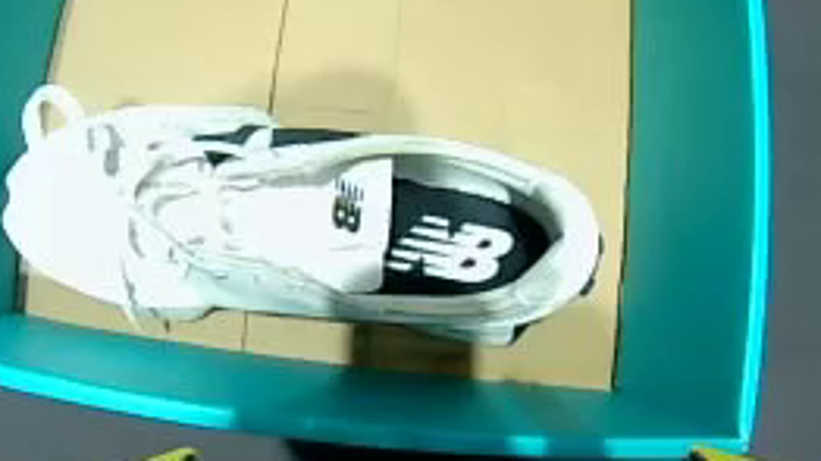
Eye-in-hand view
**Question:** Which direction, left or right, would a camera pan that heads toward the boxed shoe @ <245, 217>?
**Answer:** left

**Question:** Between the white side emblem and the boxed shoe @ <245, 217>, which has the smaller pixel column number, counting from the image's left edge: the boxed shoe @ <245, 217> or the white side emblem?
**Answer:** the boxed shoe

